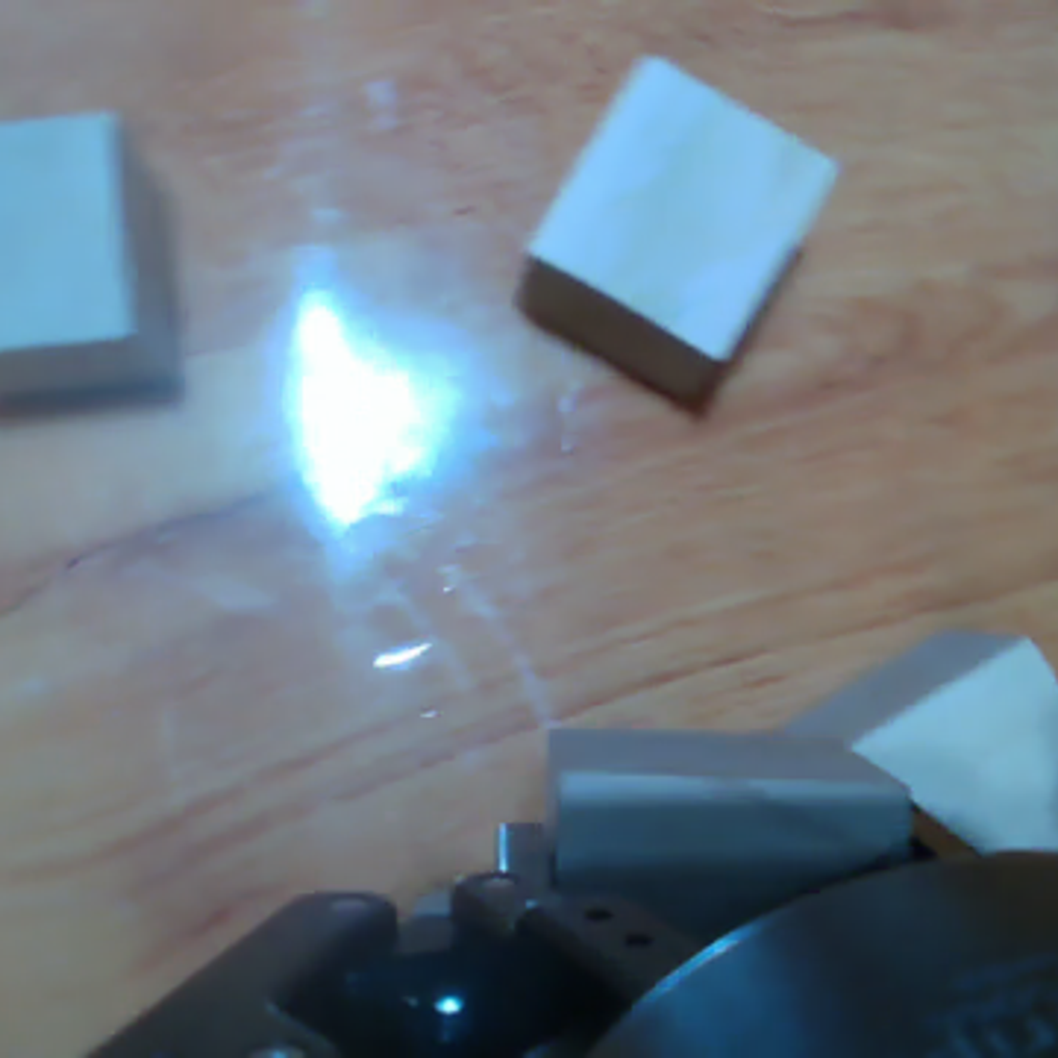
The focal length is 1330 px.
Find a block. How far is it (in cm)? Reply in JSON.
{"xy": [692, 195], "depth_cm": 28.6}
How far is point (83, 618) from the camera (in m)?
0.327
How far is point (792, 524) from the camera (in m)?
0.332
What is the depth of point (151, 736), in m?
0.326
